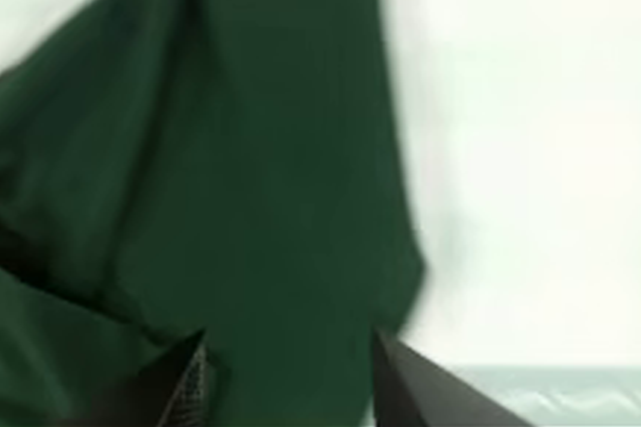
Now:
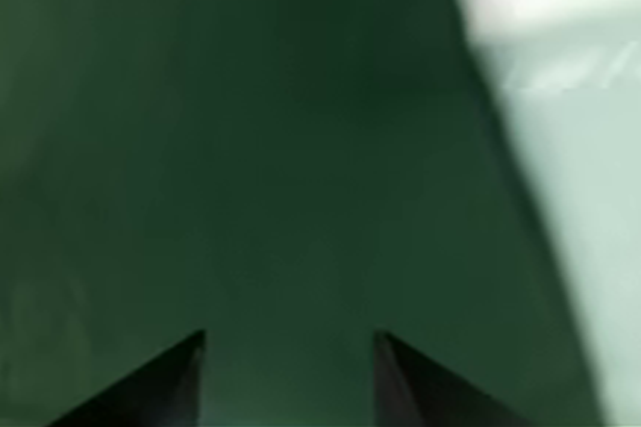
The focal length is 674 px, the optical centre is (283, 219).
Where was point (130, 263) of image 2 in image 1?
out of view
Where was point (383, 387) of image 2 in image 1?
on the gripper
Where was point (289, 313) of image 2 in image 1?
out of view
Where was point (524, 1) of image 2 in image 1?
[445, 361]
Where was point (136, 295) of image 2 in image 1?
out of view
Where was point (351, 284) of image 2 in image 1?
out of view
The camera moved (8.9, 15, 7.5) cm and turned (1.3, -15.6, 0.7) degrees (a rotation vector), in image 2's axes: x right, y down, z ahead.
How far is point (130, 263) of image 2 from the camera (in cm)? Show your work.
Match in image 1: out of view, so can't triangulate
Depth by eye ≈ 28.7 cm
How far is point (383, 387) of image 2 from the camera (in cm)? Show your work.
Match in image 1: it moves with the camera, so can't triangulate
Depth by eye ≈ 18.1 cm
